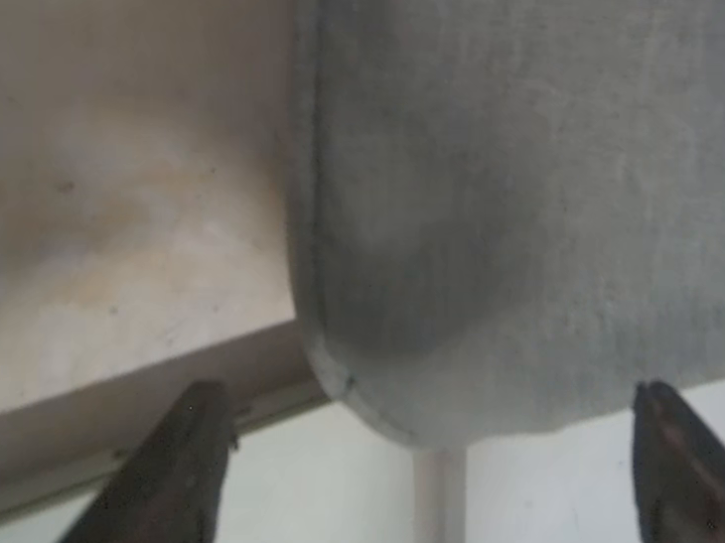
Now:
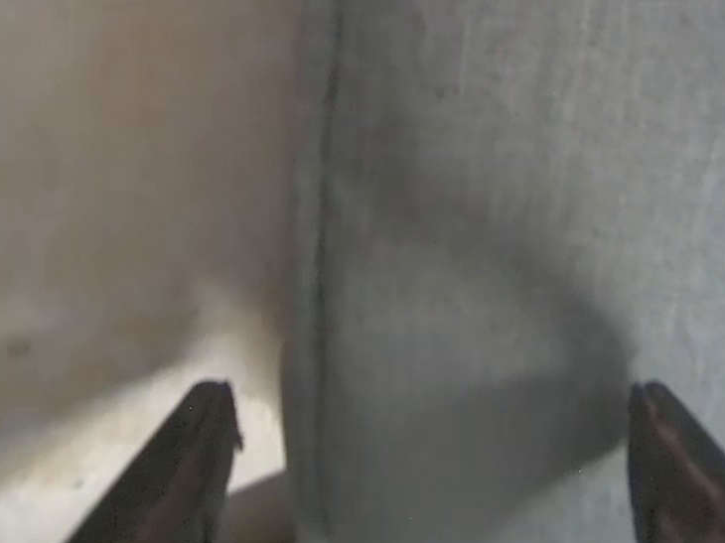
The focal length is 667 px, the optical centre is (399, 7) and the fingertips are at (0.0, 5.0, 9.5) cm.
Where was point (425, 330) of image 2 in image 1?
[405, 150]
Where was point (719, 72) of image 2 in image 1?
out of view
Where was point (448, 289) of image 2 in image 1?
[424, 117]
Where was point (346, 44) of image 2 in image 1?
out of view
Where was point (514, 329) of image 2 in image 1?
[482, 159]
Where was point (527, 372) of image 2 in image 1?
[494, 198]
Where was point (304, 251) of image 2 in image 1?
[304, 78]
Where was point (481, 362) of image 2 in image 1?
[454, 184]
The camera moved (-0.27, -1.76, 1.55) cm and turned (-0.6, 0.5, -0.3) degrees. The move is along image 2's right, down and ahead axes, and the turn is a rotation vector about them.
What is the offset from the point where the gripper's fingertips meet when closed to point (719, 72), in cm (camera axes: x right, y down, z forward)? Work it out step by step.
In image 1: out of view, so can't triangulate
Estimated depth ≈ 10.0 cm
Right of the camera = (x − centre x) × depth ÷ focal length = (719 − 399) × 10.0 ÷ 667 = 4.8 cm
Down from the camera = (y − centre y) × depth ÷ focal length = (72 − 7) × 10.0 ÷ 667 = 1.0 cm
From the fingertips = (right, down, depth) − fingertips = (4.8, 1.0, 10.0) − (0.0, 5.0, 9.5) = (4.8, -4.0, 0.5) cm
Between the fingers? no
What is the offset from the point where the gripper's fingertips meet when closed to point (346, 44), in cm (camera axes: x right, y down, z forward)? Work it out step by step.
In image 1: out of view, so can't triangulate
Estimated depth ≈ 8.9 cm
Right of the camera = (x − centre x) × depth ÷ focal length = (346 − 399) × 8.9 ÷ 667 = -0.7 cm
Down from the camera = (y − centre y) × depth ÷ focal length = (44 − 7) × 8.9 ÷ 667 = 0.5 cm
From the fingertips = (right, down, depth) − fingertips = (-0.7, 0.5, 8.9) − (0.0, 5.0, 9.5) = (-0.7, -4.5, -0.6) cm
Between the fingers? no
